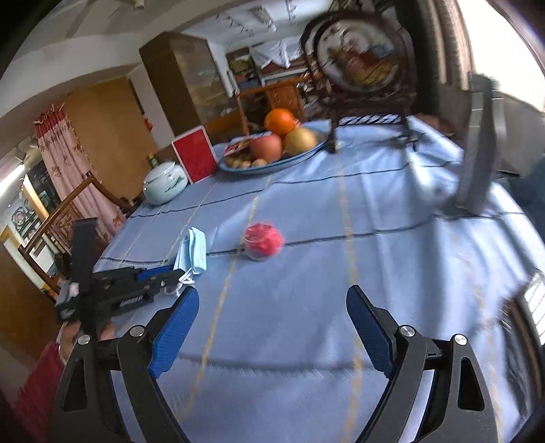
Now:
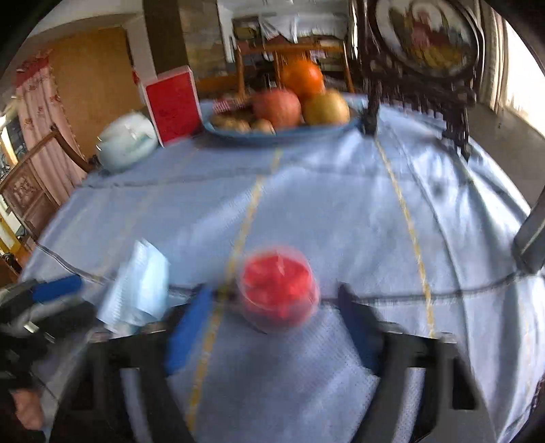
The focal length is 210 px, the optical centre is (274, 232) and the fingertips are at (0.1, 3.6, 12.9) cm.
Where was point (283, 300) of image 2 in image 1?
[263, 241]
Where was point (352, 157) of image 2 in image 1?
[316, 170]
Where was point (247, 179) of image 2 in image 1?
[250, 196]
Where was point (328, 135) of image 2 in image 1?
[302, 158]
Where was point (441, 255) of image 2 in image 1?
[364, 215]
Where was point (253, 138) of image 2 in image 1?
[253, 169]
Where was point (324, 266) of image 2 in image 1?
[288, 230]
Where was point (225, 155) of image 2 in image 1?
[236, 184]
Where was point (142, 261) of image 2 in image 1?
[194, 239]
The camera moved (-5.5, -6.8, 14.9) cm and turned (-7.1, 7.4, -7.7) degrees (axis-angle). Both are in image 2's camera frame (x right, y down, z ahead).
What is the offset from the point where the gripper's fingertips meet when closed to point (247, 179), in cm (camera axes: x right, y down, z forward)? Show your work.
Same point in image 1: (250, 196)
Lens distortion: small
Without the rotation = (250, 196) rotated by (7.1, -7.4, 7.7) degrees = (228, 162)
Parallax in x = 228 - 247 = -19 px
Pixels from centre = 228 - 274 = -46 px
Depth = (focal length × move right - pixels from centre × move ahead) / parallax = (210 × (-5.5) - (-46) × 14.9) / (-19) = (-1155 - (-685.4)) / (-19) = -469.6 / (-19) = 24.7 cm
Right of the camera = (x - centre x) × depth / focal length = (247 - 274) × 24.7 / 210 = -3.2 cm
Down from the camera = (y - centre y) × depth / focal length = (179 - 232) × 24.7 / 210 = -6.2 cm
From the fingertips = (right, down, depth) - fingertips = (-3.2, -6.2, 24.7) - (0.1, 3.6, 12.9) = (-3.3, -9.8, 11.8) cm
Would closing now pinch that exact spot? no
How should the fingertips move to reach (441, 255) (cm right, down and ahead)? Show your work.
Same point in image 1: (364, 215)
Lens distortion: too large to triangulate
Depth ≈ 15.0 cm
Right of the camera ≈ 15.8 cm
Down from the camera ≈ 2.2 cm
From the fingertips = (right, down, depth) - fingertips = (15.8, 2.2, 15.0) - (0.1, 3.6, 12.9) = (15.7, -1.4, 2.1) cm
Would closing now pinch that exact spot? no
